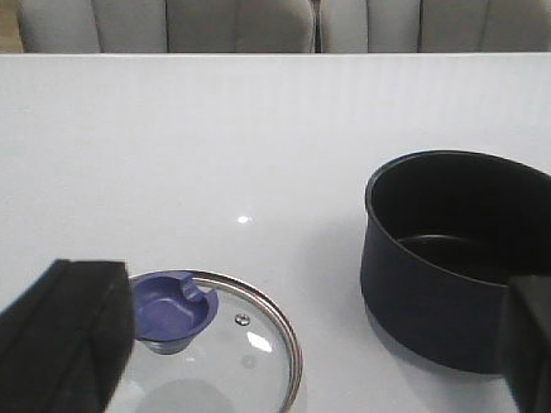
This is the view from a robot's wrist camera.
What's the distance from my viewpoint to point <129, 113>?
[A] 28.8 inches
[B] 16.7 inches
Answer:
A
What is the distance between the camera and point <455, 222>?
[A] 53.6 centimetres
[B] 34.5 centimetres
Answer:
A
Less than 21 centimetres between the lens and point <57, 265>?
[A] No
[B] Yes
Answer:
B
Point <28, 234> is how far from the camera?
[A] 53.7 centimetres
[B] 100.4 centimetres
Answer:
A
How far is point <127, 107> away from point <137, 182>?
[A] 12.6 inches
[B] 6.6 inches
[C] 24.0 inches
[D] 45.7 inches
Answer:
B
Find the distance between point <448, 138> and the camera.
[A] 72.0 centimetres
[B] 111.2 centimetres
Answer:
A
